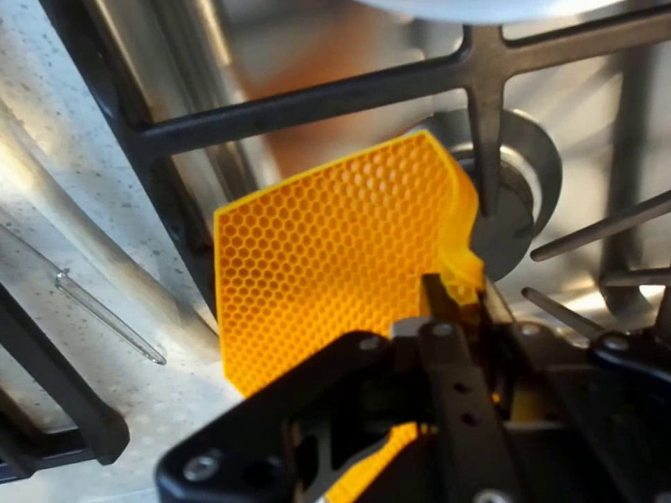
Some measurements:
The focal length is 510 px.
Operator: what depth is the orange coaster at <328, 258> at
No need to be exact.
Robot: around 19 cm
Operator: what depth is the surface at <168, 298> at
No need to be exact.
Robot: around 29 cm
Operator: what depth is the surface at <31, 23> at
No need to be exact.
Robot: around 21 cm
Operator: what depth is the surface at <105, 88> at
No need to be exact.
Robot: around 19 cm
